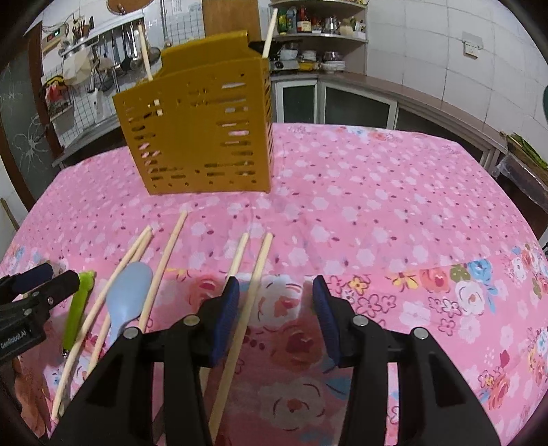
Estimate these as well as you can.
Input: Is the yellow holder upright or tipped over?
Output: Upright
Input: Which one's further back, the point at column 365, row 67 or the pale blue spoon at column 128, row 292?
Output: The point at column 365, row 67.
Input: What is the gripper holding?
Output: The gripper does not appear to be holding anything.
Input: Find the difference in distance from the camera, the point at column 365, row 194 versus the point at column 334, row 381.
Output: 4.2in.
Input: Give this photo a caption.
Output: Black gripper fingers reach over a kitchen table with a pink floral cloth, thin sticks, utensils and a mustard-yellow holder.
